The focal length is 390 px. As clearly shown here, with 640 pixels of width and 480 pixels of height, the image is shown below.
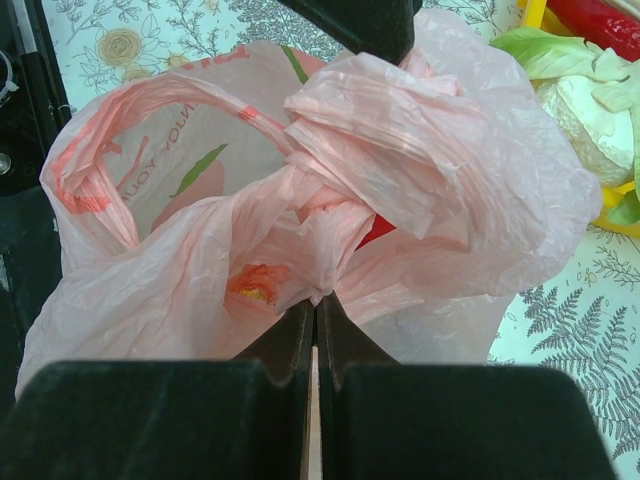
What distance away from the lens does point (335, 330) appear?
98 millimetres

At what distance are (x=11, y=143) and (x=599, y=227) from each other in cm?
49.5

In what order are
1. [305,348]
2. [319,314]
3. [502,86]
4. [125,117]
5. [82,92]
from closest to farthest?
[305,348], [319,314], [125,117], [502,86], [82,92]

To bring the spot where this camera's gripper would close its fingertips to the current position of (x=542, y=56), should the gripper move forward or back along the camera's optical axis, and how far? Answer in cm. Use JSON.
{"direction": "forward", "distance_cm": 11.9}

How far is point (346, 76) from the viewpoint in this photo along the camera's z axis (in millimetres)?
108

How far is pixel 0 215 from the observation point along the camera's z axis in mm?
311

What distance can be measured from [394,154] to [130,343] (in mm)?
89

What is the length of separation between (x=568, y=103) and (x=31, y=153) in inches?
16.03

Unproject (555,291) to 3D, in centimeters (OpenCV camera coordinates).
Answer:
(18.9, 3.8, 31.3)

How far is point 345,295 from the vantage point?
0.143m

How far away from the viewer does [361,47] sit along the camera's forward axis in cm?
10.9

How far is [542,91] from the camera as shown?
0.268m

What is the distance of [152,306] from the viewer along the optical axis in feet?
0.350

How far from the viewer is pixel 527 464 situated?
2.9 centimetres

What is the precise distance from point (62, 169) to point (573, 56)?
309mm

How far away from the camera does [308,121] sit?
106 millimetres

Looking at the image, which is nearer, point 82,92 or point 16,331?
point 16,331

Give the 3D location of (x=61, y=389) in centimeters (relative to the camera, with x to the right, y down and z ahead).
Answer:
(-2.2, 1.2, 3.3)

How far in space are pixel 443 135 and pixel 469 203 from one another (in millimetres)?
21

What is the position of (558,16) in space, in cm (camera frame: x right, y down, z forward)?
(21.0, -20.1, 34.2)

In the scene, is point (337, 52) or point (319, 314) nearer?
point (319, 314)

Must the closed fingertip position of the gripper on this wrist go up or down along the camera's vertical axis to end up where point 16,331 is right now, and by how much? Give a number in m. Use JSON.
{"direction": "down", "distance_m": 0.046}

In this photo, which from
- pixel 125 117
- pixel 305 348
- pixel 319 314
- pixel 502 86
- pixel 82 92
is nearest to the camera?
pixel 305 348

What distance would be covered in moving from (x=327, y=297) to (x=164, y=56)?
32.3cm

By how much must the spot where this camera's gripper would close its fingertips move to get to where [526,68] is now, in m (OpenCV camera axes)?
(0.146, -0.143, 0.123)

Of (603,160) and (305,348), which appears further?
(603,160)

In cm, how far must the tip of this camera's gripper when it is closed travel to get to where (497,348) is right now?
21.4
